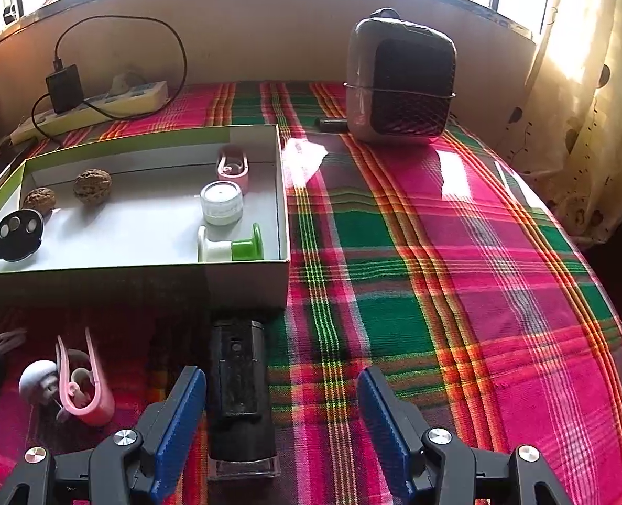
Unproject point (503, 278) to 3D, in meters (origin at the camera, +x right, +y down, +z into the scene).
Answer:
(0.136, 0.014, 0.198)

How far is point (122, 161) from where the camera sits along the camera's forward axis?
0.759 ft

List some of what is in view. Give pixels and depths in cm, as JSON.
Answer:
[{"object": "pink-and-green plaid cloth", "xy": [464, 165], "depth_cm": 31.8}]

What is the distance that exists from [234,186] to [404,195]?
5.28 inches

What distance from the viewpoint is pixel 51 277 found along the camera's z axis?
0.123m

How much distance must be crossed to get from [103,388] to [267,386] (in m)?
0.072

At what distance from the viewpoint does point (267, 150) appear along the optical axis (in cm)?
25.0

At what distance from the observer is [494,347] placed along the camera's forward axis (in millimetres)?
157

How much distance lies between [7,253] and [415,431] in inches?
10.27

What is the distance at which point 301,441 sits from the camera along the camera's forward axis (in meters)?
0.116

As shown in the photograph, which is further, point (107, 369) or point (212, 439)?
point (107, 369)

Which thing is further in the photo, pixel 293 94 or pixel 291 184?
pixel 293 94

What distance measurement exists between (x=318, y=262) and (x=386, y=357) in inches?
2.68

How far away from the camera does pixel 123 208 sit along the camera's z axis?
208 mm

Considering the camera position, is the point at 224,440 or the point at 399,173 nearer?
the point at 224,440

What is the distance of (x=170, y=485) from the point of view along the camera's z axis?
0.060m

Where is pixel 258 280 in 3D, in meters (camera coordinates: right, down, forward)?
(-0.024, 0.012, 0.145)

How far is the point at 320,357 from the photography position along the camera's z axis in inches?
5.70
